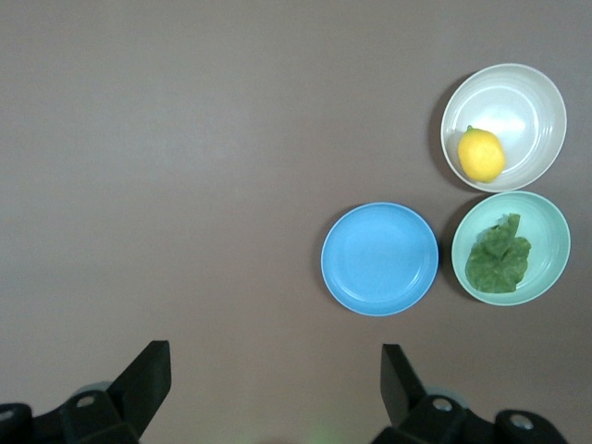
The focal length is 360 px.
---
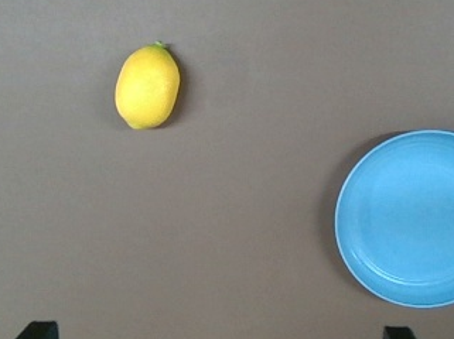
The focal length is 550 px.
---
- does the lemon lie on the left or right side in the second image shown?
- left
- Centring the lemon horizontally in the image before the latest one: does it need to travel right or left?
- left
